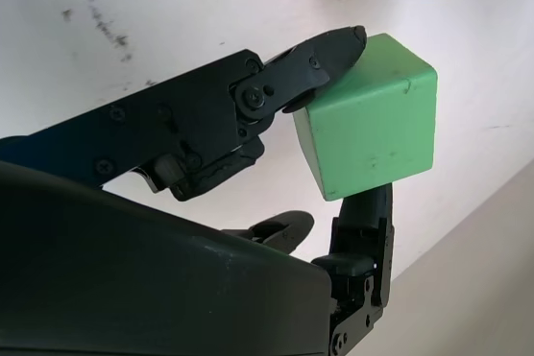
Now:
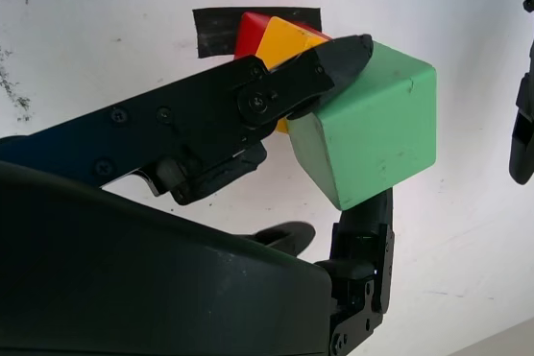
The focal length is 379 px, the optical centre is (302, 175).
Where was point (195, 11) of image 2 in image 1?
out of view
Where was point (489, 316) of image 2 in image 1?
[533, 139]
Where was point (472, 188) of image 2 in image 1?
[513, 11]
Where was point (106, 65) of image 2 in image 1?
out of view
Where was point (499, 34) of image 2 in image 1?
out of view
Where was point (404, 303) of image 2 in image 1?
[464, 147]
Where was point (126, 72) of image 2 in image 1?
out of view
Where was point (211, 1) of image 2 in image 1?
out of view
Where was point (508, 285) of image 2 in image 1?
out of view
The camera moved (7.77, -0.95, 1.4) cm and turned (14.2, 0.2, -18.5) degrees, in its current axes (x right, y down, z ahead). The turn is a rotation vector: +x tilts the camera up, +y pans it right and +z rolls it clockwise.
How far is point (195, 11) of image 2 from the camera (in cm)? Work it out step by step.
Same point in image 1: out of view, so can't triangulate
Depth ≈ 22.7 cm
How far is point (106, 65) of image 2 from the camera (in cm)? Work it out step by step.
Same point in image 1: out of view, so can't triangulate
Depth ≈ 22.3 cm
